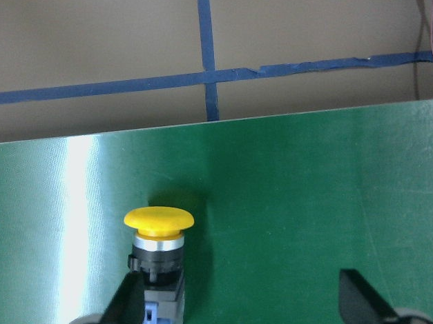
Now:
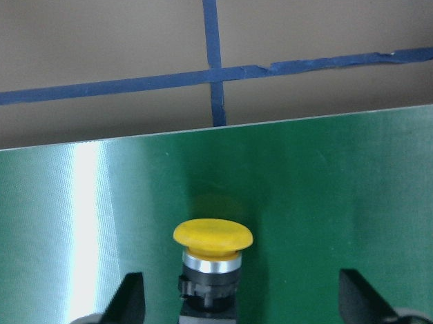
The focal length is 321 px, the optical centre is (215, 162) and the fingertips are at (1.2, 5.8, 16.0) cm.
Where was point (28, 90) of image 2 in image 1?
[36, 89]
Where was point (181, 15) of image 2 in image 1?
[178, 22]
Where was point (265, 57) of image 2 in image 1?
[255, 61]
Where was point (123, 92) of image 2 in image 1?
[125, 91]
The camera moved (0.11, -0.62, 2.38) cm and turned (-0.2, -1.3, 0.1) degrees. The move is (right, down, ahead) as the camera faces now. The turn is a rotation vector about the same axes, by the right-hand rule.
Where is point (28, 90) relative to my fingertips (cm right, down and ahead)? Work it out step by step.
In image 1: (36, 89)
Lens distortion: small
With the camera's turn undone = (36, 89) rotated by (0.2, 1.3, -0.1) degrees = (45, 89)
Parallax in x = 45 - 28 = 17 px
Pixels from centre = 45 - 215 = -170 px
Depth = (focal length * move right - pixels from centre * move ahead) / parallax = (321 * 0.11 - (-170) * 2.38) / 17 = (35.31 - (-404.6)) / 17 = 439.91 / 17 = 25.9 cm
Right of the camera = (x - centre x) * depth / focal length = (28 - 215) * 25.9 / 321 = -15.1 cm
Down from the camera = (y - centre y) * depth / focal length = (90 - 162) * 25.9 / 321 = -5.8 cm
From the fingertips = (right, down, depth) - fingertips = (-15.1, -5.8, 25.9) - (1.2, 5.8, 16.0) = (-16.3, -11.6, 9.9) cm
Would closing now pinch that exact spot? no
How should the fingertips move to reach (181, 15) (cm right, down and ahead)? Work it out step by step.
In image 1: (178, 22)
Lens distortion: small
With the camera's turn undone = (178, 22) rotated by (0.2, 1.3, -0.1) degrees = (185, 21)
Parallax in y = 21 - 15 = 6 px, too small to triangulate
Estimated depth ≈ 24.2 cm
Right of the camera = (x - centre x) * depth / focal length = (181 - 215) * 24.2 / 321 = -2.6 cm
Down from the camera = (y - centre y) * depth / focal length = (15 - 162) * 24.2 / 321 = -11.1 cm
From the fingertips = (right, down, depth) - fingertips = (-2.6, -11.1, 24.2) - (1.2, 5.8, 16.0) = (-3.8, -16.9, 8.2) cm
Would closing now pinch that exact spot? no
